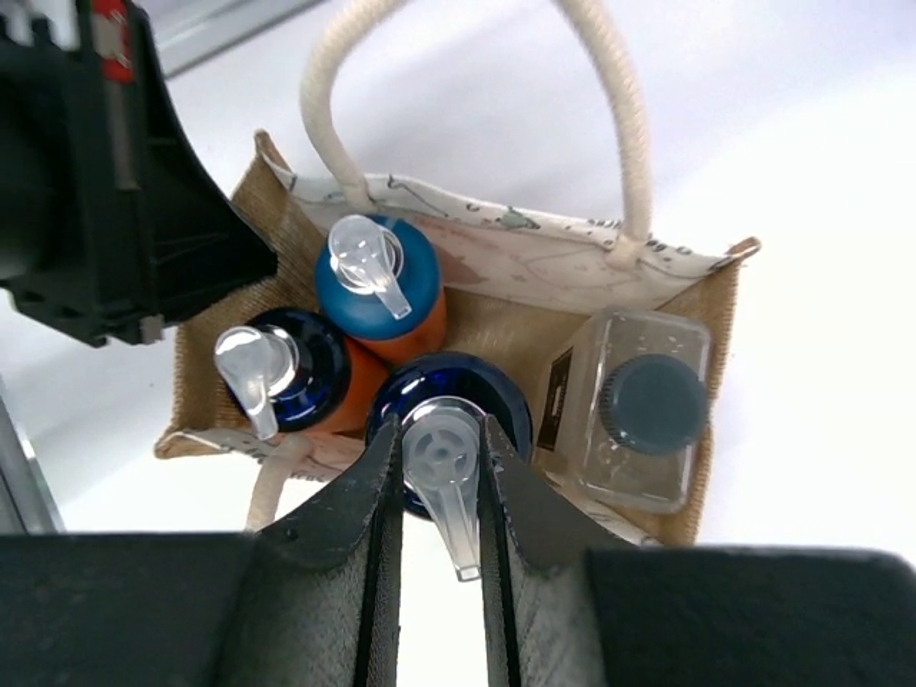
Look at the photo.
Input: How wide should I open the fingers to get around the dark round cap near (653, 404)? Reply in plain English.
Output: The width of the dark round cap near (653, 404) is 3.6 cm.
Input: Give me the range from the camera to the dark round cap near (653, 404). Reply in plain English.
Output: The depth of the dark round cap near (653, 404) is 19.0 cm.
